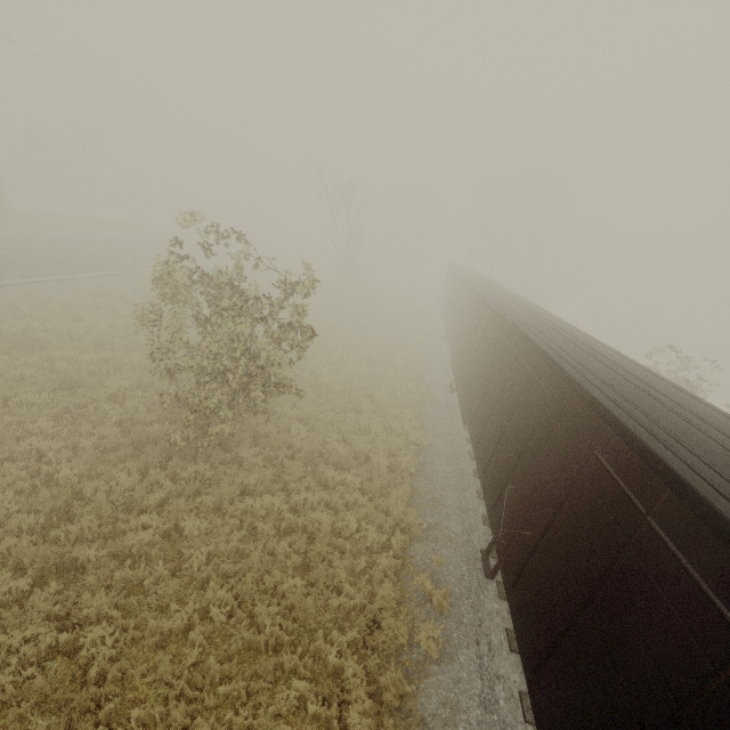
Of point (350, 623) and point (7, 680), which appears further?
point (350, 623)

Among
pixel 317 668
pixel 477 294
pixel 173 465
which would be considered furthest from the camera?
pixel 477 294

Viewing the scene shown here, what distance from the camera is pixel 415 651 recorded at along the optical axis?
21.1ft

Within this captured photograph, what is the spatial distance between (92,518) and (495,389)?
9817 millimetres

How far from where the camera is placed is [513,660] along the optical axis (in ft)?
21.1

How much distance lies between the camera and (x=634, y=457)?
4.41 m

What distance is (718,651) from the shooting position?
9.49 feet

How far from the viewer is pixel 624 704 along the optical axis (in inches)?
139

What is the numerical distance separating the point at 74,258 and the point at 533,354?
2499cm

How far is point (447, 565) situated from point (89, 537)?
23.6 ft

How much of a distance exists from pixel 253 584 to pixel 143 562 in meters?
2.18

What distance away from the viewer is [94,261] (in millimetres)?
21656

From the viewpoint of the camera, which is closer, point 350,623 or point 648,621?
point 648,621

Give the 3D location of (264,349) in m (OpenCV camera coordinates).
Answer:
(-2.23, -0.34, 8.05)

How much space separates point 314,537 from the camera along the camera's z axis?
8523mm

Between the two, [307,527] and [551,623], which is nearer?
[551,623]

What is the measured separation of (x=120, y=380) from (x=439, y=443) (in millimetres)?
10526

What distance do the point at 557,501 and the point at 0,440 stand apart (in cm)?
1153

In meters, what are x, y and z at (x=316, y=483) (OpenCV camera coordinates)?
(-1.35, 3.29, 10.17)

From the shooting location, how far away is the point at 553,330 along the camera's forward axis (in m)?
10.1

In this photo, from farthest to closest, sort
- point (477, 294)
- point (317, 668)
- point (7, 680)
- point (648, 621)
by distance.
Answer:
1. point (477, 294)
2. point (317, 668)
3. point (7, 680)
4. point (648, 621)
